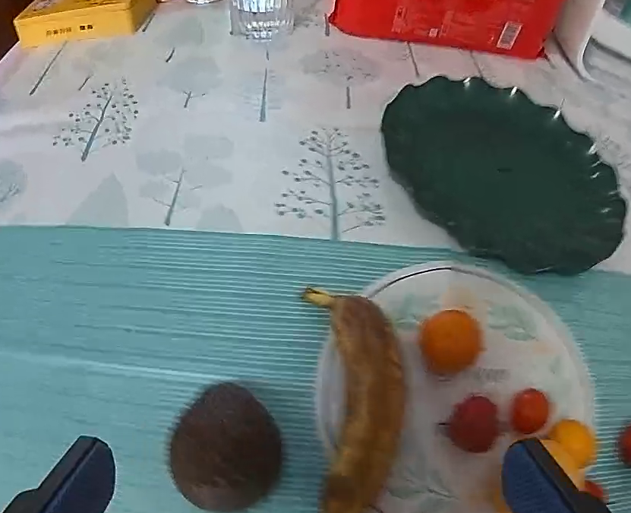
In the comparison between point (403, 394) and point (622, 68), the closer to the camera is point (403, 394).
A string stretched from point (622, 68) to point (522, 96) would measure 0.241 m.
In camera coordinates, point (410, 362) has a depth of 0.295 m.
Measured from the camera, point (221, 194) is 0.366 m away.
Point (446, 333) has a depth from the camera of 0.274 m.
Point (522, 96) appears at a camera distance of 0.450 m.
